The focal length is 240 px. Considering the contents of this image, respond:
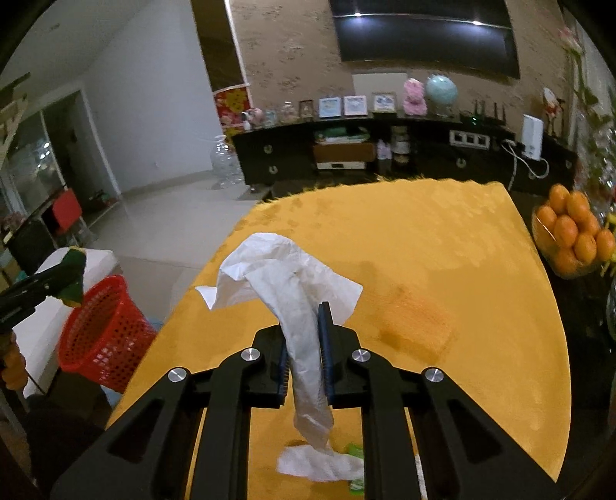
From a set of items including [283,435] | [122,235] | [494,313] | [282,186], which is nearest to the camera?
[283,435]

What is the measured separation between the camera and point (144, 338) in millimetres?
308

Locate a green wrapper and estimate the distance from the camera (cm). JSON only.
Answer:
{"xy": [355, 452], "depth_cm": 14.5}

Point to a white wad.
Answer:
(320, 463)

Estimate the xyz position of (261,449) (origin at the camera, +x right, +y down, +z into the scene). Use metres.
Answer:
(-0.043, 0.189, 0.168)

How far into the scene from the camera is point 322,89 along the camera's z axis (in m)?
1.376

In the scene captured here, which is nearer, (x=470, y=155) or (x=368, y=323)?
(x=368, y=323)

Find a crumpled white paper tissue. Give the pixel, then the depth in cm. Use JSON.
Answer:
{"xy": [287, 284], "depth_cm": 11.9}

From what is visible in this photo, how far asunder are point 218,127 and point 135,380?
207.6 cm

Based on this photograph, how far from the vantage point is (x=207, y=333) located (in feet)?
0.953

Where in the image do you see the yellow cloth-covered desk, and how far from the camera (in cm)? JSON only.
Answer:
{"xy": [442, 269], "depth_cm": 30.2}

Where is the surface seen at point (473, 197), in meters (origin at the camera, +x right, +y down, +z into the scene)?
(0.379, -0.127, 0.430)

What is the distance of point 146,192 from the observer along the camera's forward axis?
254.7 cm

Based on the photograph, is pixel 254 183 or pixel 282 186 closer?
pixel 282 186

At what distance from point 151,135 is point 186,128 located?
0.582 m

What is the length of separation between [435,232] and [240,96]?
5.958 ft

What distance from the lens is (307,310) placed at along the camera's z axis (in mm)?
109

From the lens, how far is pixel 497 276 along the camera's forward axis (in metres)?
0.264

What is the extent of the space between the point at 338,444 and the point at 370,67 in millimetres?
1764

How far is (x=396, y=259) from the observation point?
0.337 m

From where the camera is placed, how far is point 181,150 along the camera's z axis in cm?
204.1
